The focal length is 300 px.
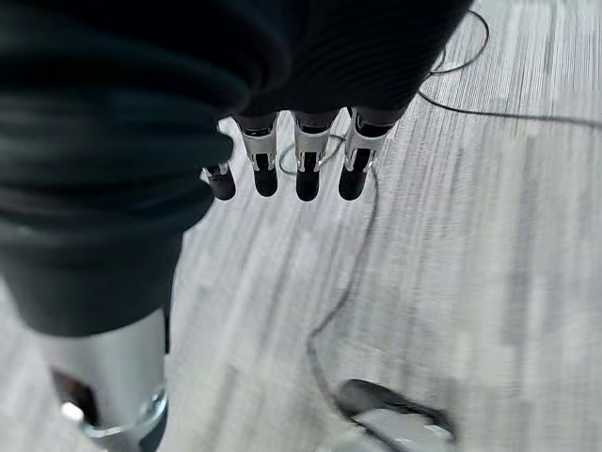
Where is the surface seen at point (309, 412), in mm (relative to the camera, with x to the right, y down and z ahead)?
(48, 337, 580)

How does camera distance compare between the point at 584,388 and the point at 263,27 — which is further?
the point at 584,388

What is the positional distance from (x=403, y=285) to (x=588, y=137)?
460 millimetres

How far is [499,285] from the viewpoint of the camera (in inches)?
21.32

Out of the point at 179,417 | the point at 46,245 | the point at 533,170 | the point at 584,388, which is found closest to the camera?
the point at 46,245

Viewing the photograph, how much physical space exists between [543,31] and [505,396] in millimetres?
782

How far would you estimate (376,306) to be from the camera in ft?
1.926

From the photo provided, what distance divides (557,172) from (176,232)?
0.754 m

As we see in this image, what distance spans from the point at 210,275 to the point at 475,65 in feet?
2.573

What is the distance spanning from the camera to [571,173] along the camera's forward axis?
1.833 feet

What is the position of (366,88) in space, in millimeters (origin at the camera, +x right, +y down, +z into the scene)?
(22, -41, 80)

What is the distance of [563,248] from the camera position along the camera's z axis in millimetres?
531

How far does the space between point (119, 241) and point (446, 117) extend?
76.8 cm

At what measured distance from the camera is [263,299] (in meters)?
0.663

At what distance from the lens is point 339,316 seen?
60.4 centimetres

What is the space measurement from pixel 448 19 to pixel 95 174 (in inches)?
2.99

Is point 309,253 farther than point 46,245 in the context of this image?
Yes

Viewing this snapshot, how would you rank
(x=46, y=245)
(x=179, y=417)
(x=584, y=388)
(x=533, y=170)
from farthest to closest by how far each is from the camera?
(x=179, y=417) > (x=533, y=170) > (x=584, y=388) > (x=46, y=245)

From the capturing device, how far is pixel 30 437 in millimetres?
772

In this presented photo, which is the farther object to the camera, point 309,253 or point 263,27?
point 309,253

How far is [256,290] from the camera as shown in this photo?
0.674m

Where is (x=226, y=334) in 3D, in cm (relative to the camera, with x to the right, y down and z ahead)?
(-13.4, 21.3, 67.1)

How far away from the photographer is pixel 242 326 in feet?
2.180
